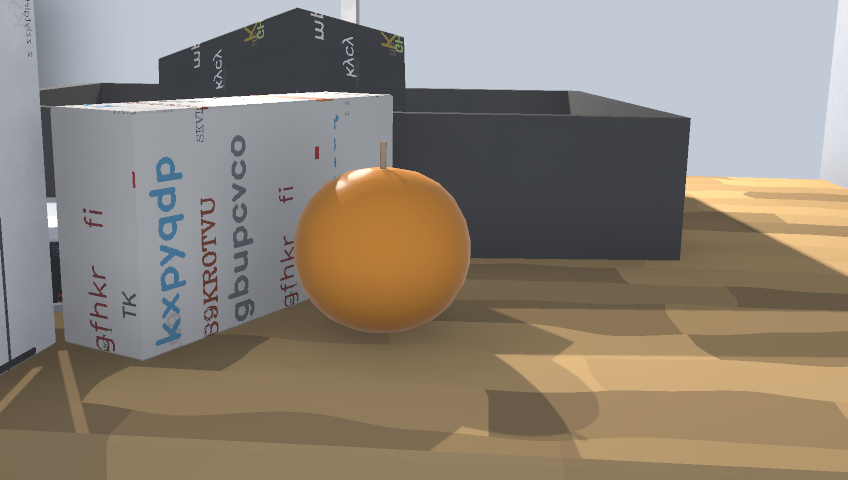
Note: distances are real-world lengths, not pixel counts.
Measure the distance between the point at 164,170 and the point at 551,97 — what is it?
0.49m

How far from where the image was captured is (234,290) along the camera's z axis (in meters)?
0.35

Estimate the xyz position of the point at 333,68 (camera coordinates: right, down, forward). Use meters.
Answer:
(-0.056, -0.107, 0.575)

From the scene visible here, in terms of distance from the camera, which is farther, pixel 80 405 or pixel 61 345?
pixel 61 345

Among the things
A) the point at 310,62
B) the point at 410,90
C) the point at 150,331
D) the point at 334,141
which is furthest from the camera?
the point at 410,90

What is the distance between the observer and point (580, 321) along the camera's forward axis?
1.231 ft

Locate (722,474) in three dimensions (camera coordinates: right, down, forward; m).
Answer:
(0.079, 0.062, 0.245)

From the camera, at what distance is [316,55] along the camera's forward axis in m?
0.57

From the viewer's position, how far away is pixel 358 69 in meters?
0.59

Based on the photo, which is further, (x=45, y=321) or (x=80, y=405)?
(x=45, y=321)

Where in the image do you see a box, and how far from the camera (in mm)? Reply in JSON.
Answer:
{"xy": [289, 61], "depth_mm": 559}

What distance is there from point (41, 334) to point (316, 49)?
292mm

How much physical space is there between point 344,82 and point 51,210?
0.746 feet

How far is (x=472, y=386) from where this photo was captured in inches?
11.84

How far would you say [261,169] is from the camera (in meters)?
0.36

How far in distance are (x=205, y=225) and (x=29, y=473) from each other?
4.28 inches

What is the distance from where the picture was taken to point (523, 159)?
1.559 feet

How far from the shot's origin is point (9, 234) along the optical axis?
30.3 centimetres
